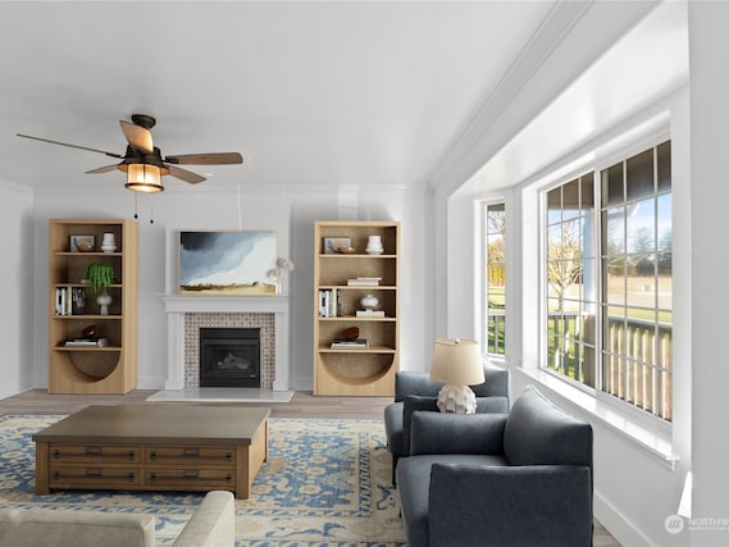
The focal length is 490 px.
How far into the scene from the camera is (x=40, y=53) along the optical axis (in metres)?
2.37

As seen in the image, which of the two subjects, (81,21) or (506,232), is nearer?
(81,21)

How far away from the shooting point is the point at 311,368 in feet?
19.7

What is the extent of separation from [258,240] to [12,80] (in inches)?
131

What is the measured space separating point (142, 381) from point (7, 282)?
6.19 ft

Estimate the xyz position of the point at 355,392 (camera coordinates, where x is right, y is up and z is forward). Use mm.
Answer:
(-106, -1362, 5624)

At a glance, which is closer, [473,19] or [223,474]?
[473,19]

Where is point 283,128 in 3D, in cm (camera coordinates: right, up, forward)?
(-61, 108, 367)

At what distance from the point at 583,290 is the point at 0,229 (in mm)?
5970

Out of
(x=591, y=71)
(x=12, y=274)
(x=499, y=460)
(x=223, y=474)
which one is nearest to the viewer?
(x=591, y=71)

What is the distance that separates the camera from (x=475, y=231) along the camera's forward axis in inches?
203

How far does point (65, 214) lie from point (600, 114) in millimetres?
5941

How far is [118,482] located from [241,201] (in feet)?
12.1

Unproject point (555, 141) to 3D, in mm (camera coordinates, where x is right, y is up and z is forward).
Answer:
(1156, 800, 3021)

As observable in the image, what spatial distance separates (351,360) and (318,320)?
72 centimetres

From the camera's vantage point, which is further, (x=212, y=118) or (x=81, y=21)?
(x=212, y=118)

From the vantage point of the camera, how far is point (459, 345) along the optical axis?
9.54 ft

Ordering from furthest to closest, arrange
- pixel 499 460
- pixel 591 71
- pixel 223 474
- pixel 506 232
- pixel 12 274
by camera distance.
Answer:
pixel 12 274
pixel 506 232
pixel 223 474
pixel 499 460
pixel 591 71

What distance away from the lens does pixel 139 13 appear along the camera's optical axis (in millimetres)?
2037

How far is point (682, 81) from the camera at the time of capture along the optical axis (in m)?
2.16

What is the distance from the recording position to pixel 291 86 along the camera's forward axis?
2846 millimetres

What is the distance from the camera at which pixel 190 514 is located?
2789mm

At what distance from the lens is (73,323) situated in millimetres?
5952
